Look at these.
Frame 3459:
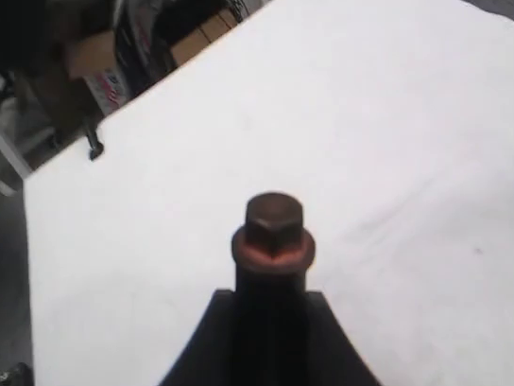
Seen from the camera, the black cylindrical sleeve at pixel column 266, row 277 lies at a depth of 9.2 cm.
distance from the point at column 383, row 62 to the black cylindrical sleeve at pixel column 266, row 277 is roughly 41.5 cm
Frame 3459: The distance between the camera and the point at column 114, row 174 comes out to 51.0 cm.
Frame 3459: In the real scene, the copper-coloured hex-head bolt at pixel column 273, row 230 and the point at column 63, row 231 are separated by 44.6 cm, point to point.
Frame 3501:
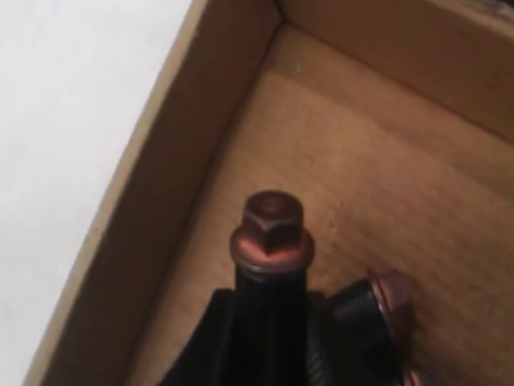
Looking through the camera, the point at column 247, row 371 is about 10.2 cm away.
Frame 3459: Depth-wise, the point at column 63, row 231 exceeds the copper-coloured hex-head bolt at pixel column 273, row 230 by 39.8 cm.
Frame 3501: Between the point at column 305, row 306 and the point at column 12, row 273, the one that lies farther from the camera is the point at column 12, row 273.
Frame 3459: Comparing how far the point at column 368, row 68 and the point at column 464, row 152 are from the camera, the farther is the point at column 368, row 68.
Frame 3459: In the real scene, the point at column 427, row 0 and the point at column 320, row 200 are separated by 24.8 cm, point to point.
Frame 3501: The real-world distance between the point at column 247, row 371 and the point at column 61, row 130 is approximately 14.1 cm.
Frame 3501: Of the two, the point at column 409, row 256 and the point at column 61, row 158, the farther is the point at column 61, row 158.
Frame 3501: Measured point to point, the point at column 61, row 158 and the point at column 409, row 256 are 14.3 cm apart.
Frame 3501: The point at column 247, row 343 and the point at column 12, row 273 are 13.9 cm apart.
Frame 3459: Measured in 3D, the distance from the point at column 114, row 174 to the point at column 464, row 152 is 34.9 cm.
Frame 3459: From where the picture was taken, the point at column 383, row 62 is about 46.0 cm away.
